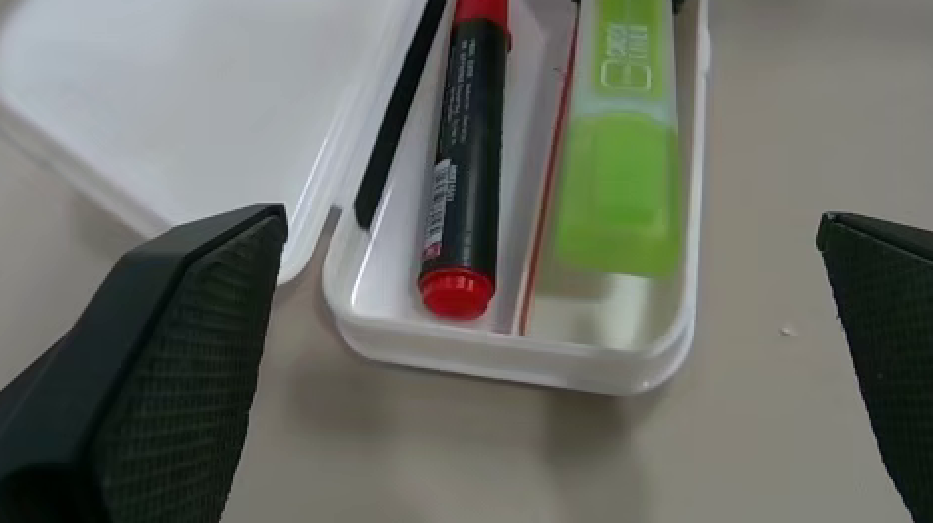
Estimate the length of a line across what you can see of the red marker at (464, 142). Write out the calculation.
True span ≈ 1.8 cm
Endpoints: (438, 141), (502, 144)
Span in pixels = √((502 − 438)² + (144 − 141)²) = 64 px
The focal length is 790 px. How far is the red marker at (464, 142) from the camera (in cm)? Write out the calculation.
Distance from the camera = focal length × true span ÷ span in pixels = 790 × 1.8 ÷ 64 = 22.2 cm
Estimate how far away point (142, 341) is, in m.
0.065
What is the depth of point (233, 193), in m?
0.204
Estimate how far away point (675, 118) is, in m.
0.195
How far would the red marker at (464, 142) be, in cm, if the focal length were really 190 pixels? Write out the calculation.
Distance from the camera = focal length × true span ÷ span in pixels = 190 × 1.8 ÷ 64 = 5.3 cm
